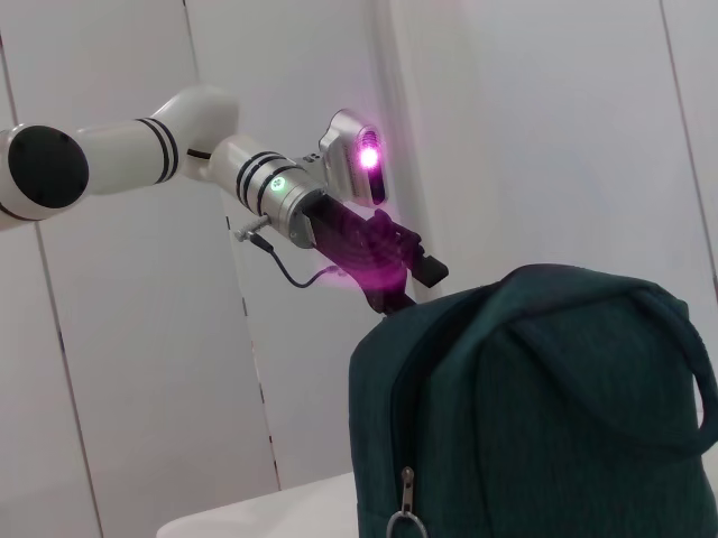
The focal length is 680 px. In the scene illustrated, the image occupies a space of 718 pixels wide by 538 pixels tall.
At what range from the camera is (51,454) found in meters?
1.395

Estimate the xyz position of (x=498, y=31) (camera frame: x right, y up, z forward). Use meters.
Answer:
(0.184, 0.334, 0.956)

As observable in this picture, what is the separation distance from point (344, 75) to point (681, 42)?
0.882m

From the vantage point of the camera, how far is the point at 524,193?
991mm

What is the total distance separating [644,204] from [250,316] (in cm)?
92.3

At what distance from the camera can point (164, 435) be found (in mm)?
1448

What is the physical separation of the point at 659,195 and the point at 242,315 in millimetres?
964

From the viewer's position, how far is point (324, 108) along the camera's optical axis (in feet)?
4.700

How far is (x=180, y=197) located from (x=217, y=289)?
21.0 centimetres

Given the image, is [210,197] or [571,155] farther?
[210,197]

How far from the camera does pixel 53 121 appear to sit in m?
1.382

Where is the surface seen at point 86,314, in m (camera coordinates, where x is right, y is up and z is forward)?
(-0.576, -0.090, 1.411)

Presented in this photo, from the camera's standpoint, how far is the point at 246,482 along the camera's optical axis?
1.496 m

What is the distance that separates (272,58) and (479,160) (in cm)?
57.0

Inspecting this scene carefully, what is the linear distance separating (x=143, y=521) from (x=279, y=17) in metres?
1.095

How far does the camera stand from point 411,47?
1.268 metres

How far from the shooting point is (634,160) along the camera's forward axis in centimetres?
75.6

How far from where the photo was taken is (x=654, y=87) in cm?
69.8

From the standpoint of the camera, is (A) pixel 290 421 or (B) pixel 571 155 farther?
(A) pixel 290 421

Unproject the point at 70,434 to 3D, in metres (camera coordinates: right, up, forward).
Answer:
(-0.607, -0.335, 1.403)

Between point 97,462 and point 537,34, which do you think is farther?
point 97,462
